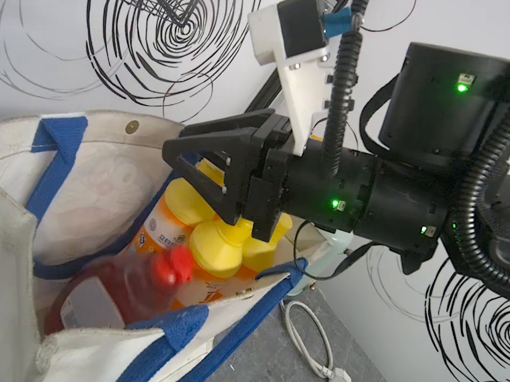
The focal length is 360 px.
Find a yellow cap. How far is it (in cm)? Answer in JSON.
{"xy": [217, 240], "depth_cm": 31.6}
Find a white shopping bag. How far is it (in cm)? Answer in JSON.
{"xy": [36, 194], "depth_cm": 27.3}
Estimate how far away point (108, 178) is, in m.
0.350
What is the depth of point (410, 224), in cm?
23.2
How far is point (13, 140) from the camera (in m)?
0.231
